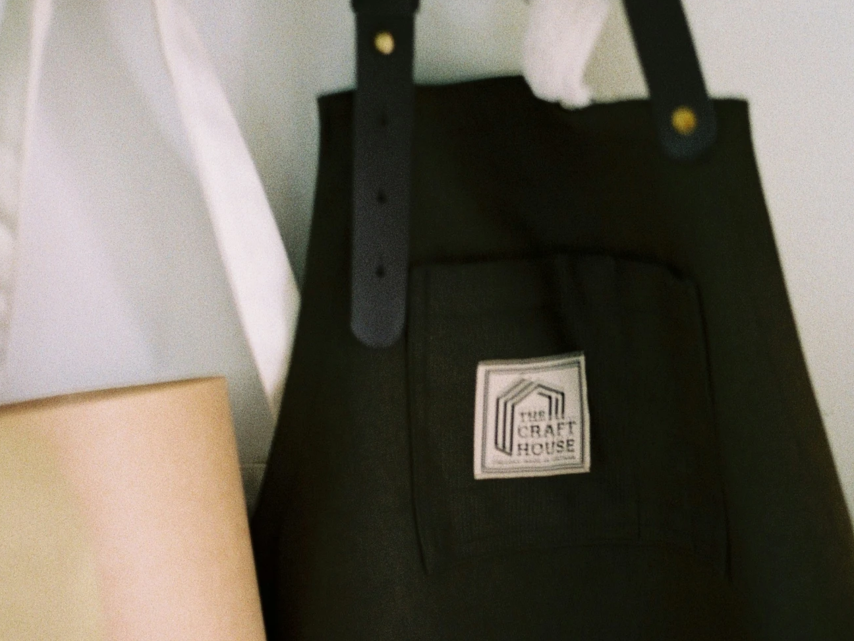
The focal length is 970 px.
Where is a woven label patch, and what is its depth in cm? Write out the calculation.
Location: (532, 418)
Edge pixels: (498, 478), (567, 354)
Apparent size = √((567 - 498)² + (478 - 354)²) = 142 px
True size ≈ 8.4 cm
Distance = focal length · true size / apparent size = 970 · 8.4 / 142 = 57.4 cm
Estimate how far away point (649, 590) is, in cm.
58.1
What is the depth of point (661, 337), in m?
0.58
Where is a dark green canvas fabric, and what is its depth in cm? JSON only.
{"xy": [600, 586], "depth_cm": 58.0}
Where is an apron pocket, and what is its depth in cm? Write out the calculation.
Location: (562, 409)
Edge pixels: (410, 328), (723, 504)
Apparent size = √((723 - 410)² + (504 - 328)²) = 359 px
True size ≈ 21.4 cm
Distance = focal length · true size / apparent size = 970 · 21.4 / 359 = 57.8 cm
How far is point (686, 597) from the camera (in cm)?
58.3
